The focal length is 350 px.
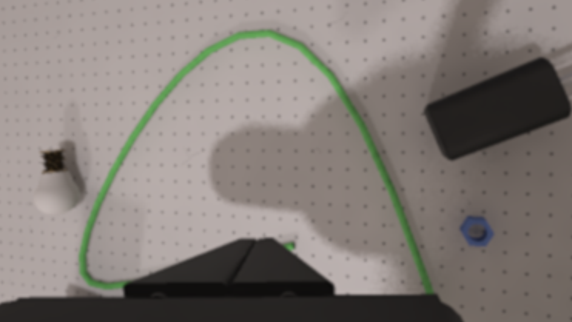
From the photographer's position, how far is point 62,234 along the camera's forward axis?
0.845 ft

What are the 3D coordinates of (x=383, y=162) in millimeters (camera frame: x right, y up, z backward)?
(51, 0, -176)

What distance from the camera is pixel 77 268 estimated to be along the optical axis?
25.5 centimetres

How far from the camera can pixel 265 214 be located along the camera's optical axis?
0.204m

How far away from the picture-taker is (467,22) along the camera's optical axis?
15.8 centimetres

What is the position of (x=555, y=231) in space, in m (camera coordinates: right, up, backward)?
(0.127, -0.033, -0.153)

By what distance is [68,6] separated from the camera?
9.45 inches

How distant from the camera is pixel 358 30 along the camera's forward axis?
0.578ft

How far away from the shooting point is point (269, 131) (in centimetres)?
19.9

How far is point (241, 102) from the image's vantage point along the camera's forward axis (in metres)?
0.203
